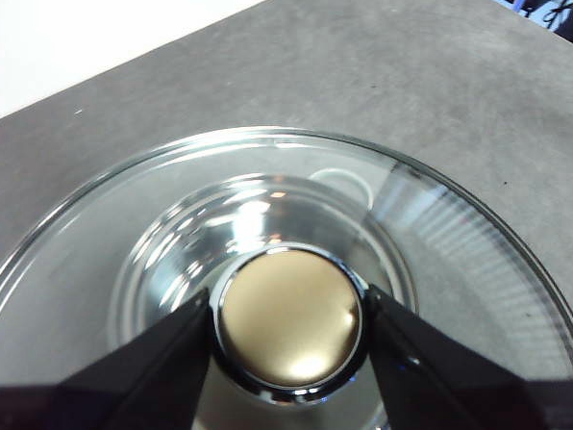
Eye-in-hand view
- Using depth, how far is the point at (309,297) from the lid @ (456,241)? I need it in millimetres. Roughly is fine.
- about 137 millimetres
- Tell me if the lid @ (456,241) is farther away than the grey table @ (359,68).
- no
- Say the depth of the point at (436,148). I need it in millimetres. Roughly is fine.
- about 634 millimetres
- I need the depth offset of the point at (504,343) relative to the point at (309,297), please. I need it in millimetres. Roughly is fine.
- about 373 millimetres
